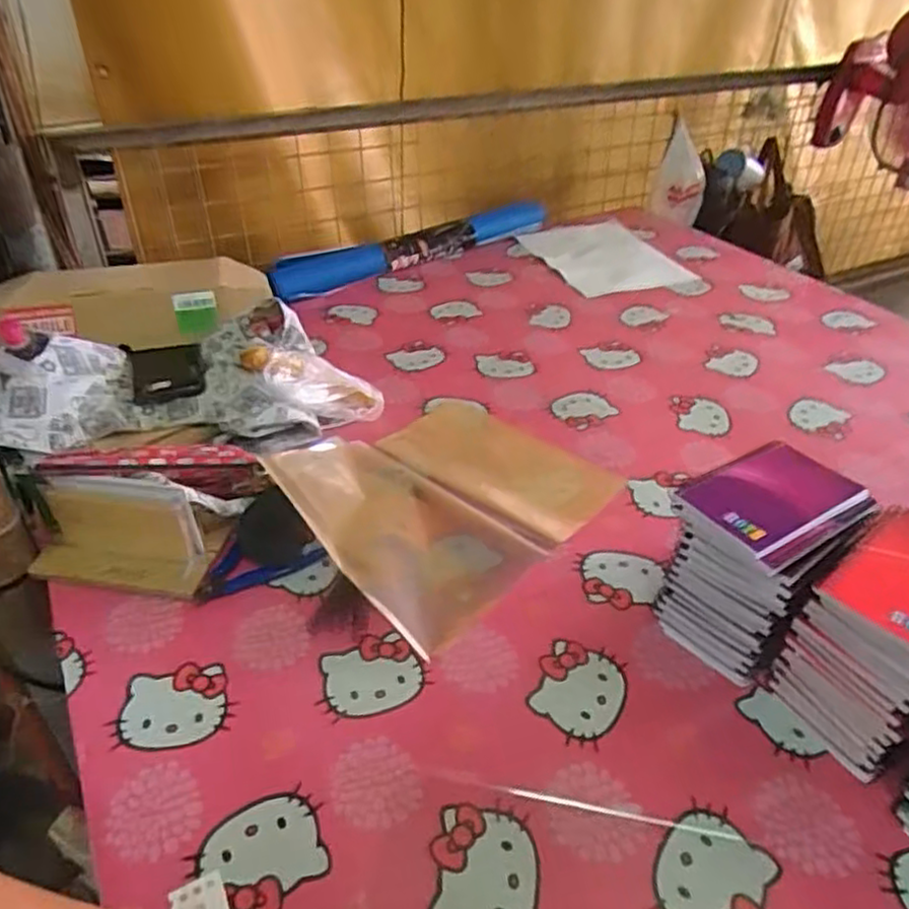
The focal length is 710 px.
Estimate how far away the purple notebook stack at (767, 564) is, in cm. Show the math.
Edge pixels: (808, 456), (676, 642)
Physical span ≈ 18.9 cm
Span in the image = √((808 − 676)² + (642 − 456)²) = 228 px
Distance from the camera = focal length × physical span / span in the image = 710 × 18.9 / 228 = 58.9 cm
